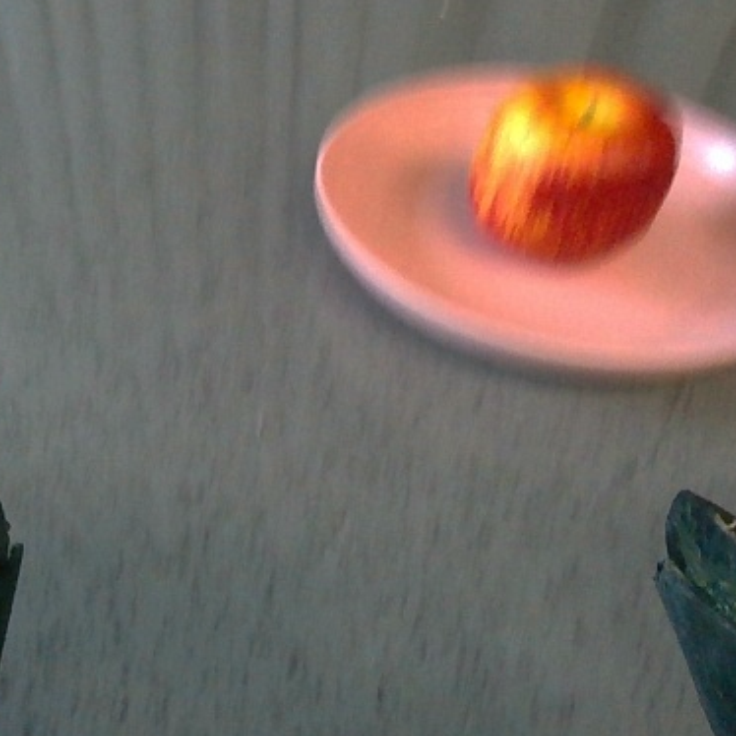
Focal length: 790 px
Suppose a grasp at the current spot misses the apple. Seen from the camera, which side of the apple did the empty grasp land on, right or left?
Left
Would the apple survive a crop that discards the left half of the image?
Yes
If the camera had to face away from the plate @ 733,266, which way would it rotate, left or right?
Left
Which half of the picture would contain the part of the plate @ 733,266, left or right, after a flip that keeps the top and bottom edges where they are?
Left
